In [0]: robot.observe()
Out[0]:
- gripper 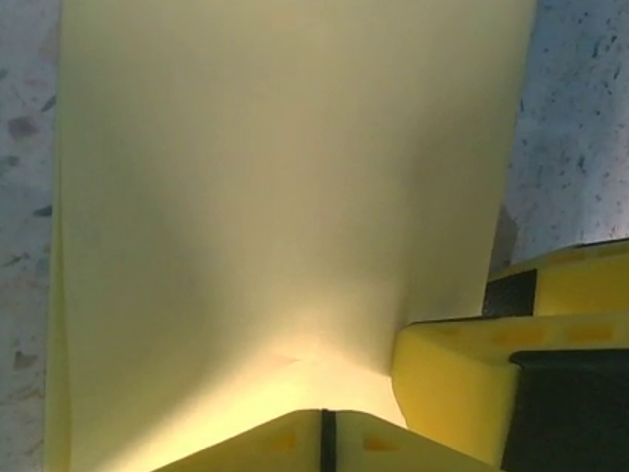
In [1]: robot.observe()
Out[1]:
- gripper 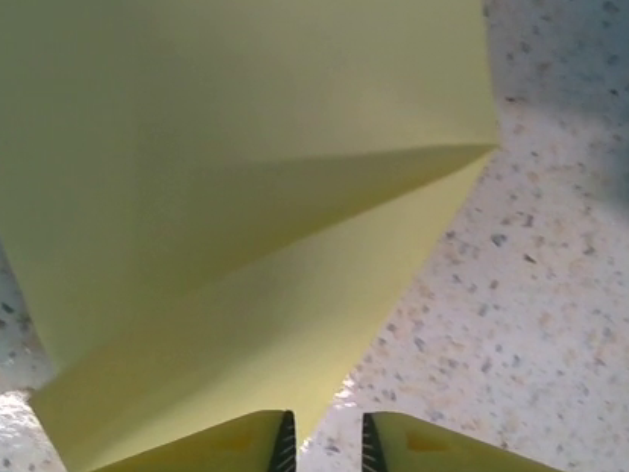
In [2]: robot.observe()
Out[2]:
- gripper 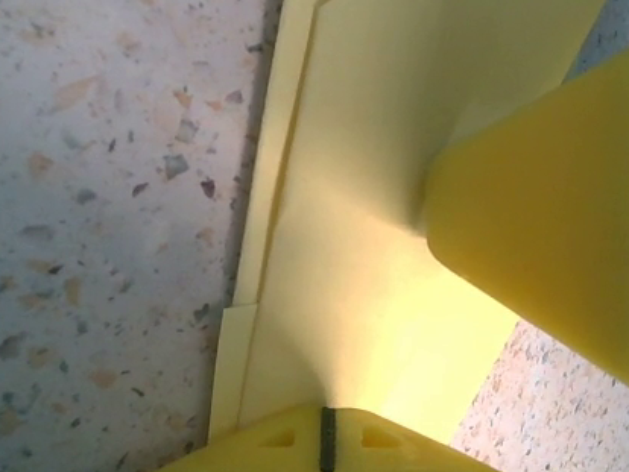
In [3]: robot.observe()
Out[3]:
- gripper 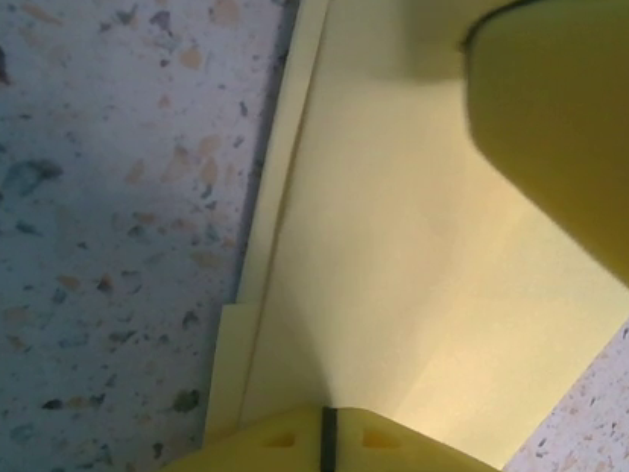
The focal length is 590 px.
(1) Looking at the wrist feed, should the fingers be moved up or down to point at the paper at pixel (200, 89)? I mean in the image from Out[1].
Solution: up
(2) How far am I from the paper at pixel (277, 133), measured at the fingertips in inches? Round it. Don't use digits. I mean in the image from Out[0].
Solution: two inches
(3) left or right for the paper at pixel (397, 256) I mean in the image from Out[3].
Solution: right
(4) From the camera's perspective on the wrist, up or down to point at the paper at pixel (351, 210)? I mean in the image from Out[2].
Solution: up
